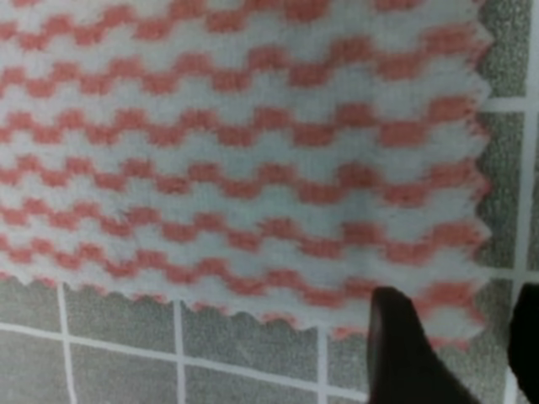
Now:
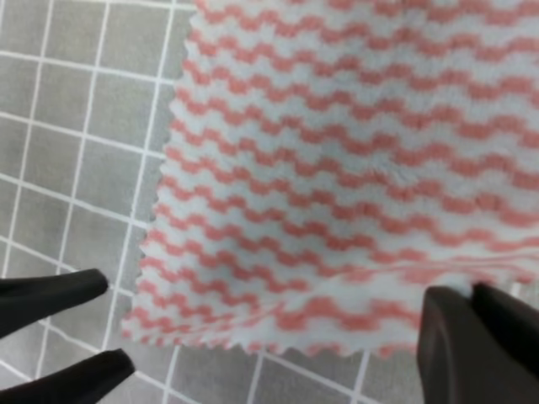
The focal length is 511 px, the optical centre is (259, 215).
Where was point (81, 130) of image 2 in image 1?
out of view
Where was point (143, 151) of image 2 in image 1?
out of view
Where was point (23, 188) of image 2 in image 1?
out of view
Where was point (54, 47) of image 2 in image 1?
out of view
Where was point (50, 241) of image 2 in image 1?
out of view
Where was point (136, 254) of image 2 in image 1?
out of view
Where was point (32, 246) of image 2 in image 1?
out of view
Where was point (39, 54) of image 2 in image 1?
out of view
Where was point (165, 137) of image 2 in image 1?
out of view
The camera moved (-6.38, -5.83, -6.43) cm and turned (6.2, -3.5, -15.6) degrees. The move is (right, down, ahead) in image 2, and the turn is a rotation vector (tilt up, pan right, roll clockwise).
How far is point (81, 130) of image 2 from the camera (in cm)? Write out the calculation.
Same point in image 1: out of view, so can't triangulate
Depth by eye ≈ 30.2 cm
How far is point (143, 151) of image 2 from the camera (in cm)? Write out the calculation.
Same point in image 1: out of view, so can't triangulate
Depth by eye ≈ 28.1 cm
